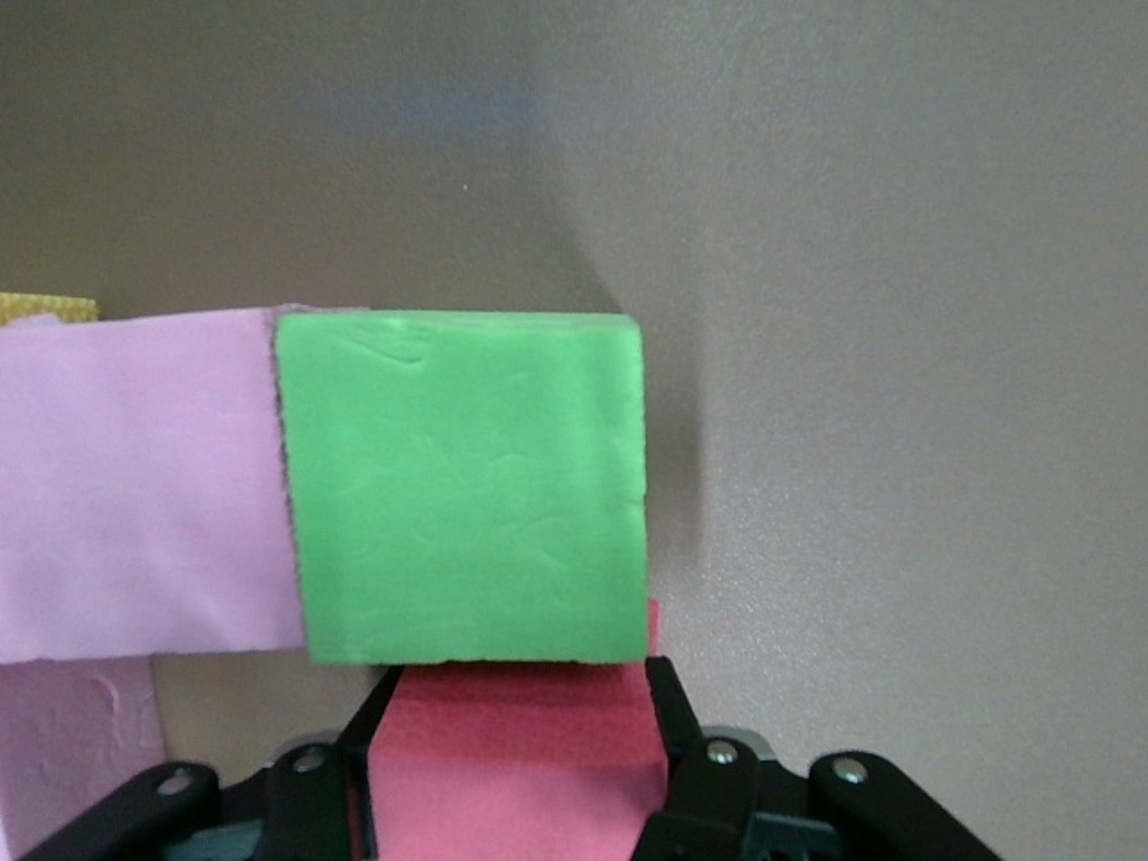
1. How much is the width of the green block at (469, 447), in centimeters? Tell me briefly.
The width across the green block at (469, 447) works out to 5.9 cm.
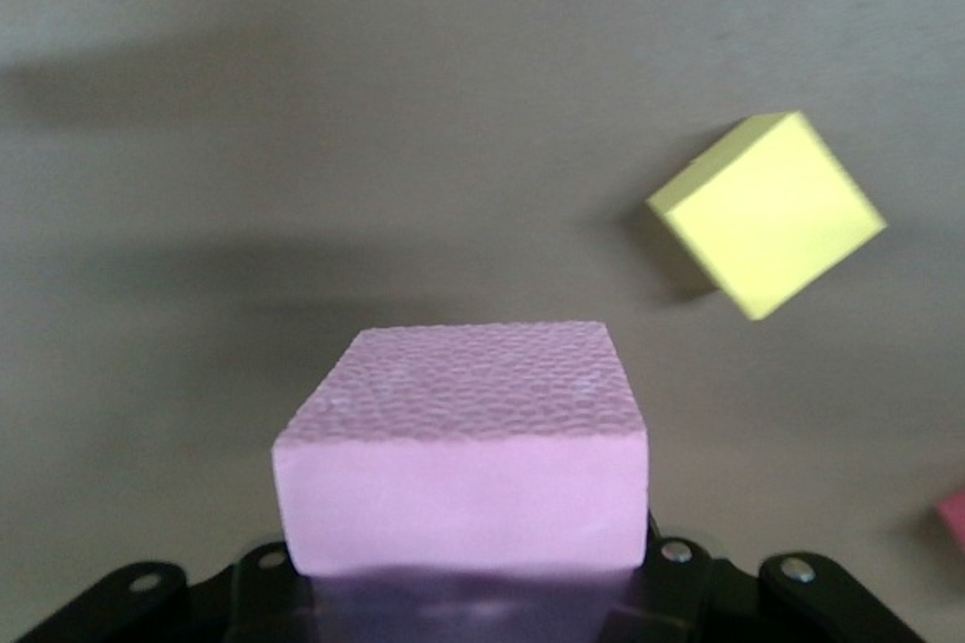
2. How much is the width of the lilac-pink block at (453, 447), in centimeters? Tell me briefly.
The width across the lilac-pink block at (453, 447) works out to 5.8 cm.
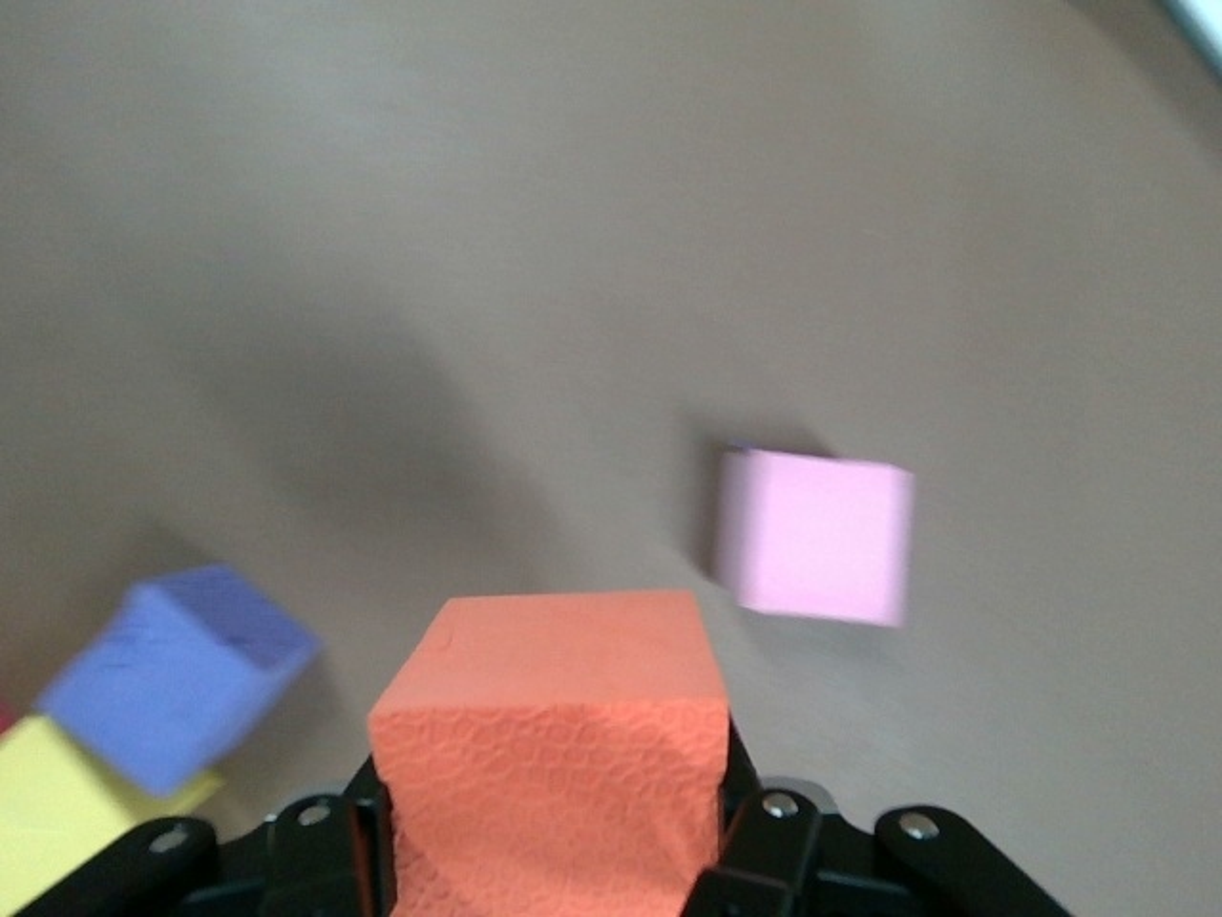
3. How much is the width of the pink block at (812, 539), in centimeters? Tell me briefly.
The width across the pink block at (812, 539) works out to 8.3 cm.
